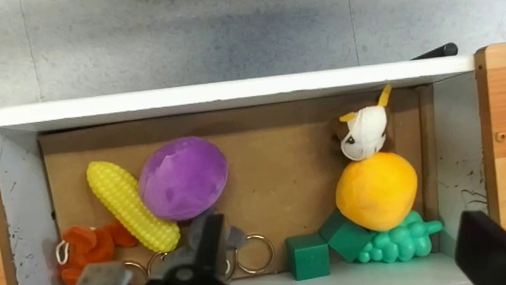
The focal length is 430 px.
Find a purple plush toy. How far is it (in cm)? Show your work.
Location: (184, 172)
Endpoints: (148, 208), (218, 149)
Size in the image = √((218 - 148)² + (208 - 149)²) = 92 px
True size ≈ 6.5 cm
Depth = focal length × true size / size in the image = 430 × 6.5 / 92 = 30.4 cm
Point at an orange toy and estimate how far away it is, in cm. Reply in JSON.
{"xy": [88, 244], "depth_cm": 30.5}
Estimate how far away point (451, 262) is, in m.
0.331
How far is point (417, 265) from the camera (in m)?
0.334
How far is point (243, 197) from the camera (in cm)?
35.9
